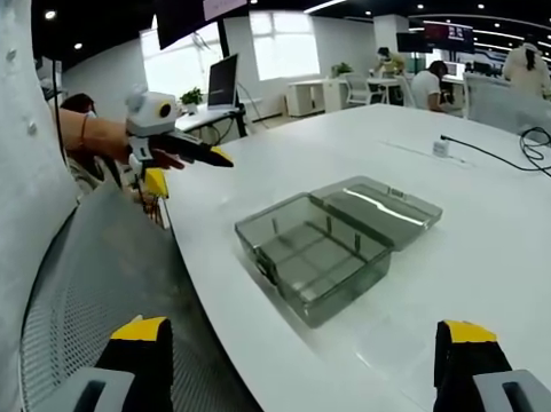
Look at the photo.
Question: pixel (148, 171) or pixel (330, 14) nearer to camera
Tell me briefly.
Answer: Should be pixel (148, 171).

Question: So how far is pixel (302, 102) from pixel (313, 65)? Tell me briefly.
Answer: Somewhere around 125.9 cm.

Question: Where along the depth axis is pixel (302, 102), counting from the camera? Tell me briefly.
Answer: About 481.7 cm.

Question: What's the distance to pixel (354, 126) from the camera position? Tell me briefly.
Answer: Around 82.8 cm.

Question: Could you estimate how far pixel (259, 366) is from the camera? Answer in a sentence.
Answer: That's 18.7 cm.

